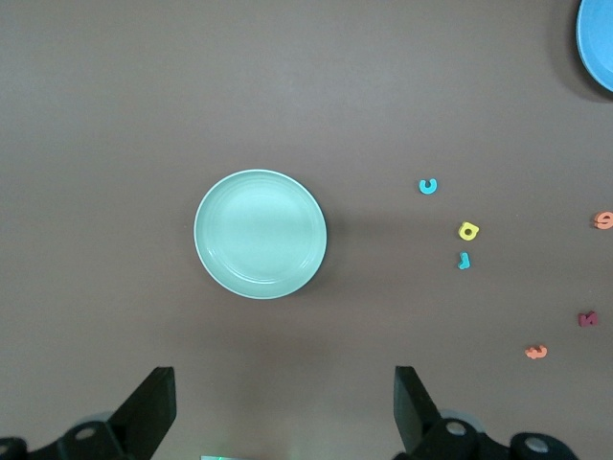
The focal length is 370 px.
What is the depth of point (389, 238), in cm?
56.6
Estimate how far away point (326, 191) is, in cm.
55.4
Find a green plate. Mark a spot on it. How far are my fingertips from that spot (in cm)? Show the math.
Where the fingertips would meet: at (286, 374), depth ≈ 16.4 cm
Green plate: at (261, 234), depth ≈ 57.0 cm
Ahead = object depth − fingertip depth = 57.0 − 16.4 = 40.6 cm
Right of the fingertips ≈ -6.4 cm
Down from the fingertips ≈ -6.2 cm
Straight-line distance = √(ahead² + right² + down²) = √(40.6² + (-6.4)² + (-6.2)²) = 41.6 cm
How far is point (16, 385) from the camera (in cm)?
66.4
